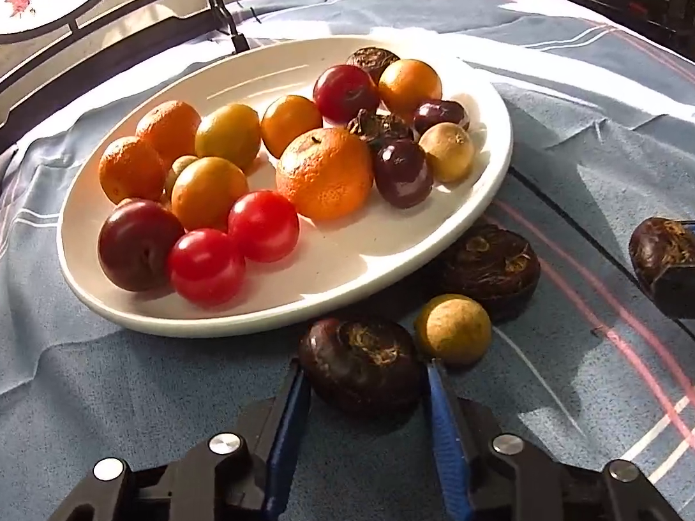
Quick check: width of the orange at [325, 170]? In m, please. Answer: 0.042 m
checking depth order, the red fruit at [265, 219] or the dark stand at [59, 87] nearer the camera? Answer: the red fruit
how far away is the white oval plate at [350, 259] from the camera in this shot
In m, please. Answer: 0.164 m
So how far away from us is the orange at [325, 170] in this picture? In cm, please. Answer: 15.7 cm
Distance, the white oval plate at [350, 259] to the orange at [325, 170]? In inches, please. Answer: 1.5 in
